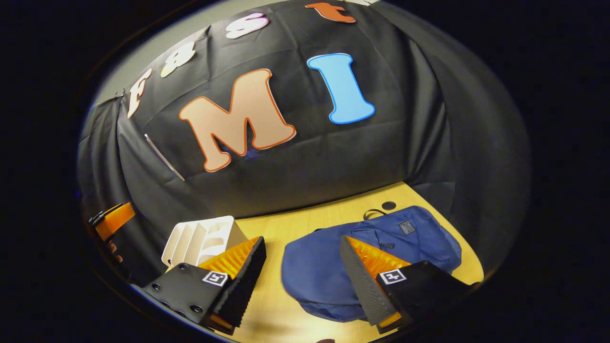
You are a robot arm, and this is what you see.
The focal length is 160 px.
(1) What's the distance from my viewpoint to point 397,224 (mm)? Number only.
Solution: 358
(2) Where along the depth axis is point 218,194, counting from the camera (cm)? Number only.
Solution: 59.1
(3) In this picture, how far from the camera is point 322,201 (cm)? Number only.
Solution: 63.7
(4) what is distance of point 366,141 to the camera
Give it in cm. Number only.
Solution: 49.0
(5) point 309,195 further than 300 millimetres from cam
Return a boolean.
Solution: True
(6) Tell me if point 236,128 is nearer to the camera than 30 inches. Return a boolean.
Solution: True
